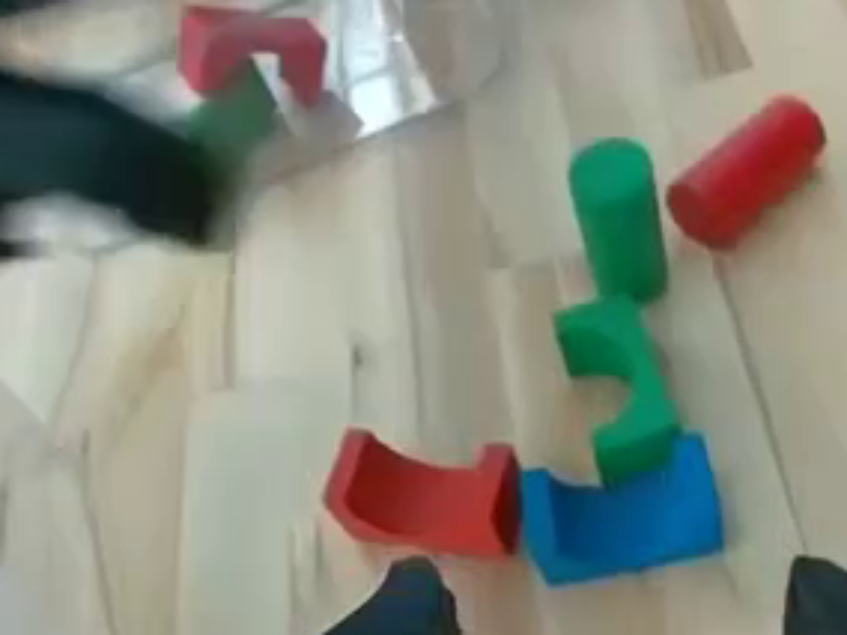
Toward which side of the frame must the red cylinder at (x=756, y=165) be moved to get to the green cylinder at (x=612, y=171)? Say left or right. left
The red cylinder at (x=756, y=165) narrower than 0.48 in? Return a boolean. false
